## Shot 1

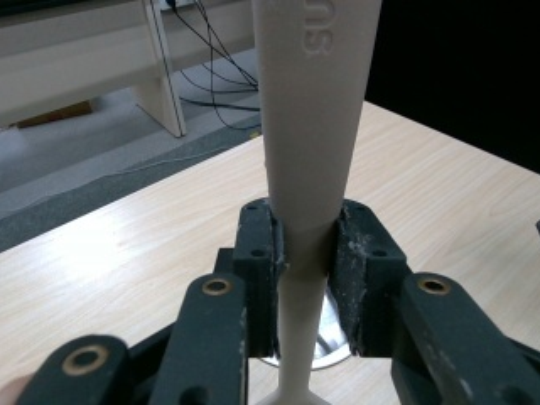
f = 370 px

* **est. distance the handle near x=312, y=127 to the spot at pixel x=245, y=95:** 79.7 inches
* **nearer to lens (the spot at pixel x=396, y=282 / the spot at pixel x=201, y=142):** the spot at pixel x=396, y=282
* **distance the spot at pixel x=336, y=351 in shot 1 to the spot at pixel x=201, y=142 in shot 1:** 57.6 inches
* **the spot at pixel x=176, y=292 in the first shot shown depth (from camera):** 15.3 inches
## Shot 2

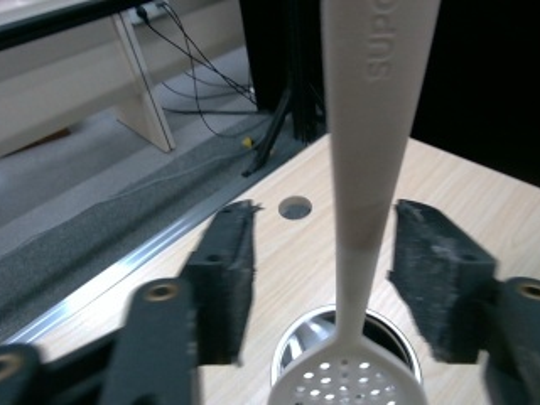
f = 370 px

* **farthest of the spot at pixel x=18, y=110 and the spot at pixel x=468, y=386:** the spot at pixel x=18, y=110
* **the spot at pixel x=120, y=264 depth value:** 49.3 inches
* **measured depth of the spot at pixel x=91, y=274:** 49.6 inches
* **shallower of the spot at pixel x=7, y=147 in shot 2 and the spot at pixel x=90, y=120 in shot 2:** the spot at pixel x=7, y=147 in shot 2
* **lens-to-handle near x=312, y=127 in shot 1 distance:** 2.8 inches
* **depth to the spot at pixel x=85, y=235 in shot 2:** 54.4 inches
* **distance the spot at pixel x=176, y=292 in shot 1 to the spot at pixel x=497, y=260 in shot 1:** 13.9 inches
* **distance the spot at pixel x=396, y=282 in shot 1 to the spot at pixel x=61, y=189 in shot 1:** 64.5 inches
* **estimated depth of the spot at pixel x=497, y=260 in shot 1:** 15.9 inches
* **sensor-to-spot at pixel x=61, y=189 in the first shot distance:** 57.9 inches
